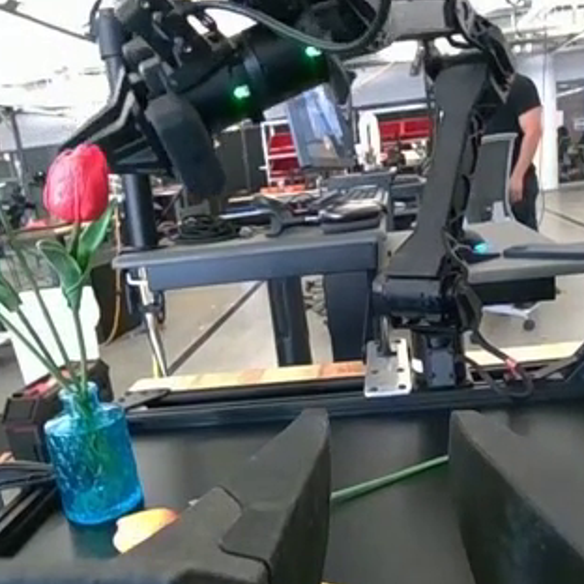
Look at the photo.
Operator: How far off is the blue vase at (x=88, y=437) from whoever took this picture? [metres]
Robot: 0.467m.
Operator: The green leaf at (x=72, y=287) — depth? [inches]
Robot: It's 16.1in away.
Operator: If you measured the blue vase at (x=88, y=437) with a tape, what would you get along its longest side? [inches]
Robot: It comes to about 3.9in.
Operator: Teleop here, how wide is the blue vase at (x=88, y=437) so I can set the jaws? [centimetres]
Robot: Around 5.9cm, I'd say.
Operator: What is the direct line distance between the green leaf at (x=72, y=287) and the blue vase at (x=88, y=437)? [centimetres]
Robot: Around 12.7cm, point to point.
